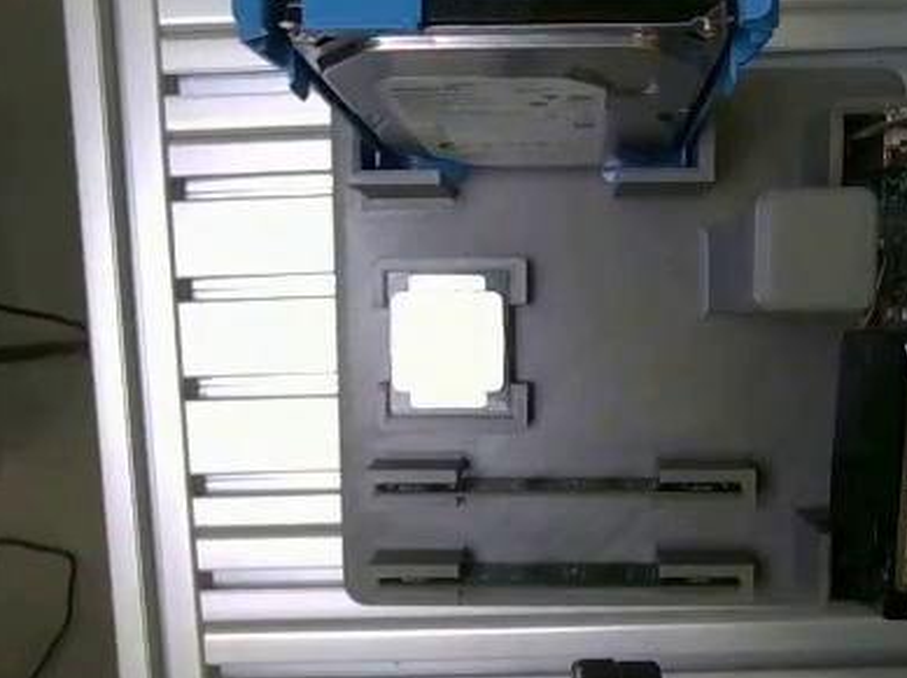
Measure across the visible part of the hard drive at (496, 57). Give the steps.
True size ≈ 11.4 cm
Edge pixels: (263, 54), (748, 61)
Size in the image = √((748 - 263)² + (61 - 54)²) = 485 px
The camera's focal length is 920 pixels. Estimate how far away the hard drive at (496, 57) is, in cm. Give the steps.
Depth = focal length · true size / size in the image = 920 · 11.4 / 485 = 21.6 cm
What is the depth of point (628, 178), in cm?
31.3
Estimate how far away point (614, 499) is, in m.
0.360
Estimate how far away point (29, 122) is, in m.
1.150
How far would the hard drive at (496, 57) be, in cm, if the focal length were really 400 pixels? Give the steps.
Depth = focal length · true size / size in the image = 400 · 11.4 / 485 = 9.4 cm
